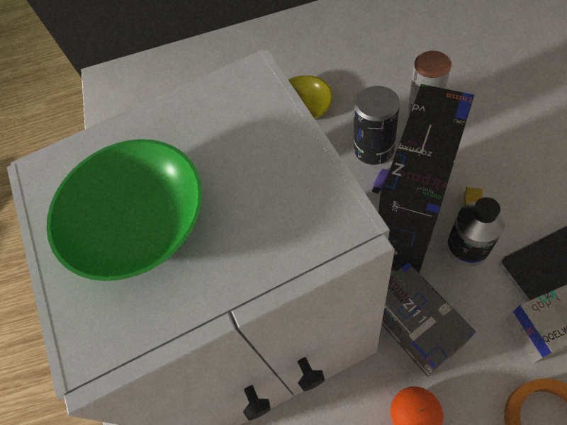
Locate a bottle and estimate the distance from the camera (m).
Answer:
[475, 231], 0.612 m

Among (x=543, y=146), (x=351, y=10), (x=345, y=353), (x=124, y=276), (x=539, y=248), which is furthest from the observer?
(x=351, y=10)

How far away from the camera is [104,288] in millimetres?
358

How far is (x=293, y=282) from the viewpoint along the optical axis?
340 millimetres

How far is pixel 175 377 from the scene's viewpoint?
0.35 meters

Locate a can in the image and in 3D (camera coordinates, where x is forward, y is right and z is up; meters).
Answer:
(375, 124), at (0.693, 0.132, 0.127)

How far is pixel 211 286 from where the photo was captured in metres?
0.35

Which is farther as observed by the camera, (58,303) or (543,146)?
(543,146)

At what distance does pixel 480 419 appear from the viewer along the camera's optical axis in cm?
59.8

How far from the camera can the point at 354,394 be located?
2.068 ft

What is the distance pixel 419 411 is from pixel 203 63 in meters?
0.73

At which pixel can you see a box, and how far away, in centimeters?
(422, 171), 54.0 centimeters

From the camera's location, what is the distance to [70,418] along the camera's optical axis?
1.56m

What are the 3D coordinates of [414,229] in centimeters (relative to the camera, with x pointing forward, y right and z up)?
(56.8, 15.5, -2.1)

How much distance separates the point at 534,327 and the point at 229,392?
1.230 feet

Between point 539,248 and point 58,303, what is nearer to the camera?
point 58,303

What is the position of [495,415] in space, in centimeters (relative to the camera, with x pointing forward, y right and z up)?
(59.8, 26.3, -25.2)

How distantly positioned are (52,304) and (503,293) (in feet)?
1.87

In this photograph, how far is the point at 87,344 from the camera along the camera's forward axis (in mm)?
339

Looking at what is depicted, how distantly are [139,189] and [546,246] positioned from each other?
22.56 inches
